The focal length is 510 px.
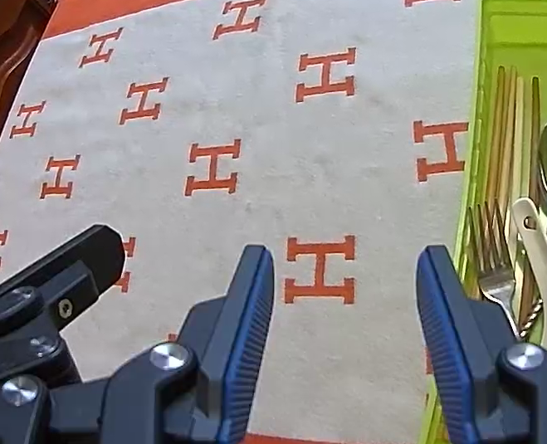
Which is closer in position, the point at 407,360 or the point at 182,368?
the point at 182,368

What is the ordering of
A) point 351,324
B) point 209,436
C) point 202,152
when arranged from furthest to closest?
point 202,152 > point 351,324 > point 209,436

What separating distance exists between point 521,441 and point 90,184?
1.358ft

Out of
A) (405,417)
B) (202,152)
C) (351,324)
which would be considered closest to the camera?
(405,417)

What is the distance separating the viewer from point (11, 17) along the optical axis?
62.3 cm

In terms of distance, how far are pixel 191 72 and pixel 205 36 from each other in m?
0.04

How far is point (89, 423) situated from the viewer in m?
0.08

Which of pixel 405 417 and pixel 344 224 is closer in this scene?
pixel 405 417

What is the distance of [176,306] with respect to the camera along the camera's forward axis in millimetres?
348

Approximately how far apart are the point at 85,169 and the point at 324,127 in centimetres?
22.5

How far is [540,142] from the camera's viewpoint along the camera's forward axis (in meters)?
0.26

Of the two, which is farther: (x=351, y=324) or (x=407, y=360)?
(x=351, y=324)

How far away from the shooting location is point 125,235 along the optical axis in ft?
1.28

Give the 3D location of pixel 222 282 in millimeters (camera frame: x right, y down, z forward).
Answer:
(-34, 41, 340)

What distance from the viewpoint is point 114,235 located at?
0.15m

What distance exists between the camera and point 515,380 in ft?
0.25

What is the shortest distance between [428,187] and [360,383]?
0.414ft

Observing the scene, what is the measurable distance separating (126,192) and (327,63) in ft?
0.63

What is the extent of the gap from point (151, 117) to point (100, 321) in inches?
6.92

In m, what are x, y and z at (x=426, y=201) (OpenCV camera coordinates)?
(0.093, -0.011, 0.301)

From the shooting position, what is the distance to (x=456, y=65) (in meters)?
0.32

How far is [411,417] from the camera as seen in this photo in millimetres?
262

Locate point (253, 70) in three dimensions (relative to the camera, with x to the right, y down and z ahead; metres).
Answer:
(-0.017, -0.120, 0.394)
